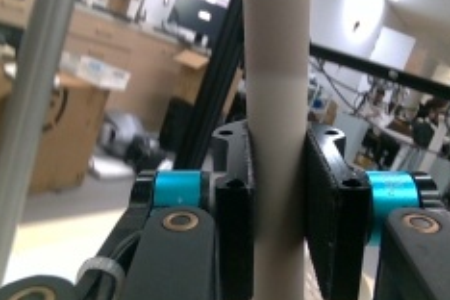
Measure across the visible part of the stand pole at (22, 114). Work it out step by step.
Actual size ≈ 1.9 cm
Opposite edges: (6, 110), (43, 120)
Size in the image = √((43 - 6)² + (120 - 110)²) = 38 px
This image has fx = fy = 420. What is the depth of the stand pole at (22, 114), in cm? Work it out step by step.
Distance from the camera = focal length · actual size / size in the image = 420 · 1.9 / 38 = 21.0 cm
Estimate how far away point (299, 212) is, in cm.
9.7
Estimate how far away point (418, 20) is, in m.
6.000
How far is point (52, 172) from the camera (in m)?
1.889
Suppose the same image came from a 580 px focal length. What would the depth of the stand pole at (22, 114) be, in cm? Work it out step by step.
Distance from the camera = focal length · actual size / size in the image = 580 · 1.9 / 38 = 29.0 cm
